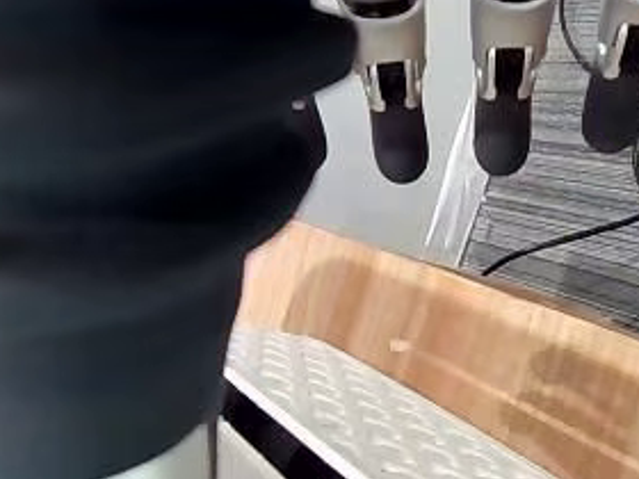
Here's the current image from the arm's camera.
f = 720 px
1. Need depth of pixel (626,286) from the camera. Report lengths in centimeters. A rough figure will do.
70
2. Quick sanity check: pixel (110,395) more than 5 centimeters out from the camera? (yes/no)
Yes
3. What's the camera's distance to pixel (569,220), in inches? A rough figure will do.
31
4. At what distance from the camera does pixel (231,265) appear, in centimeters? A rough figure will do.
6
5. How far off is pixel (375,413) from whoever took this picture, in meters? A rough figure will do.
0.26
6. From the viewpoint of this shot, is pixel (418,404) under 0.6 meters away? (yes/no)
Yes
